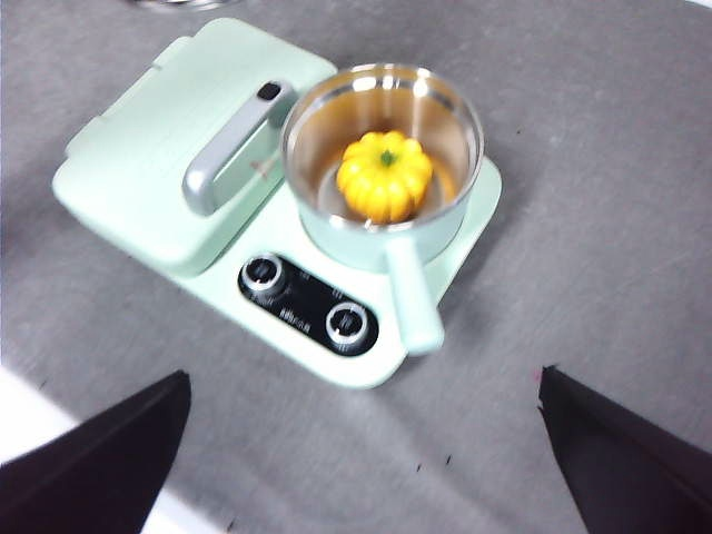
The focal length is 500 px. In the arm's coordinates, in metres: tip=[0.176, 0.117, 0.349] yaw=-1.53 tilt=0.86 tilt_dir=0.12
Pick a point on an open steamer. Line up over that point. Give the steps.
Open steamer: at (383, 168)
Spot straight below the gripper: (399, 488)
Gap right in the picture ≈ -0.005 m
Gap up in the picture ≈ 0.230 m
Picture right, in the arm's axes = (cos(yaw), sin(yaw)) = (cos(-1.53), sin(-1.53)) = (0.041, -0.999)
Picture up, in the arm's axes = (-sin(yaw), cos(yaw)) = (0.999, 0.041)
Move = gap right × picture right + gap up × picture up = -0.005 × (0.041, -0.999) + 0.230 × (0.999, 0.041) = (0.230, 0.014) m
Goal = tip + move = (0.176, 0.117) + (0.230, 0.014) = (0.406, 0.131) m
Length of the move = √(0.230² + 0.014²) = 0.230 m
Lined up before moving (within 0.02 m)? 0.230 ≥ 0.02, so no
